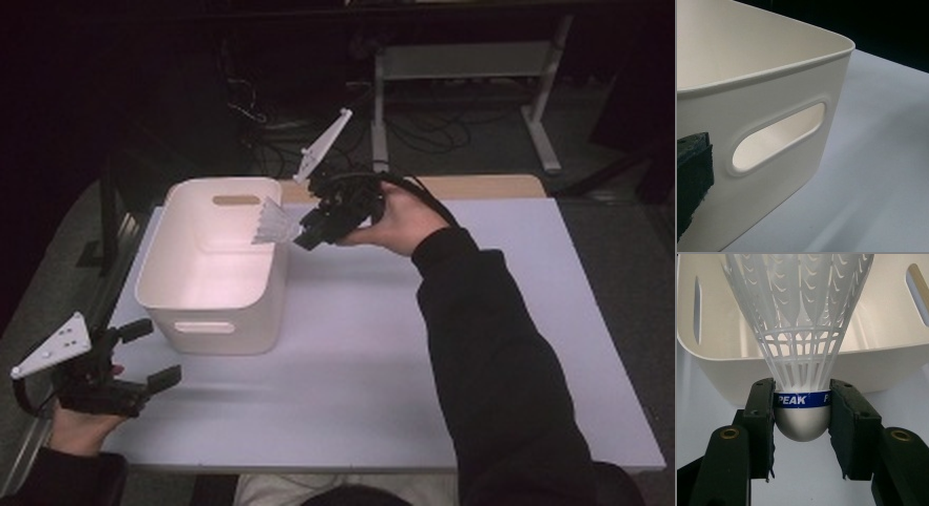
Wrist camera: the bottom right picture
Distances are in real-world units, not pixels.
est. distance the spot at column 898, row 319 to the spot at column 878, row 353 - 15.2 centimetres.
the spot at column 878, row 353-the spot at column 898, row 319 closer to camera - The spot at column 878, row 353.
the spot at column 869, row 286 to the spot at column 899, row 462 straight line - 34.2 centimetres.
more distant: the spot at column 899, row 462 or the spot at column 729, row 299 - The spot at column 729, row 299.
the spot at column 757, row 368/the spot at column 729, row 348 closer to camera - The spot at column 757, row 368.
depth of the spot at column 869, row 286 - 35.2 centimetres.
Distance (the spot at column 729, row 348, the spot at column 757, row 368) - 15.7 centimetres.
